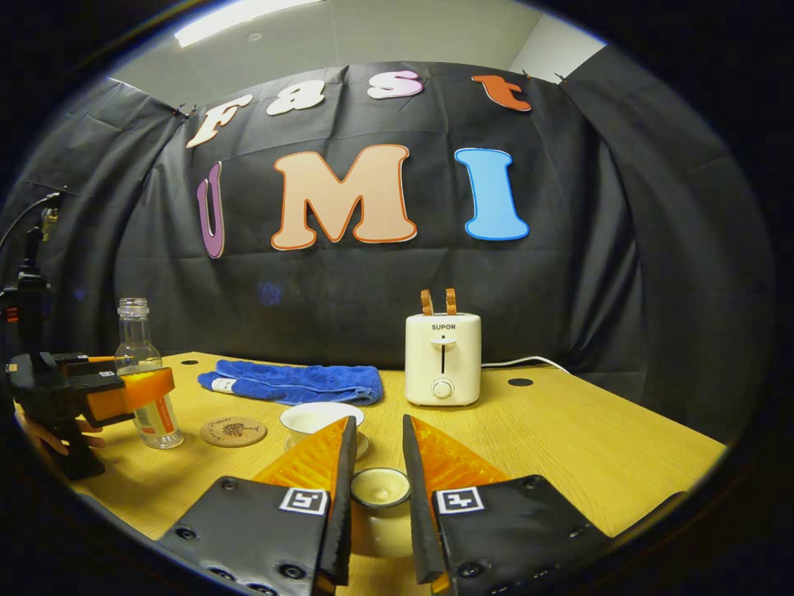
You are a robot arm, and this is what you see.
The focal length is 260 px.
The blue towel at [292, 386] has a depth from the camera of 439 millimetres.
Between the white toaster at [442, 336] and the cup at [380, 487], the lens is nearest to the cup.
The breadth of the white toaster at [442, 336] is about 119 millimetres.
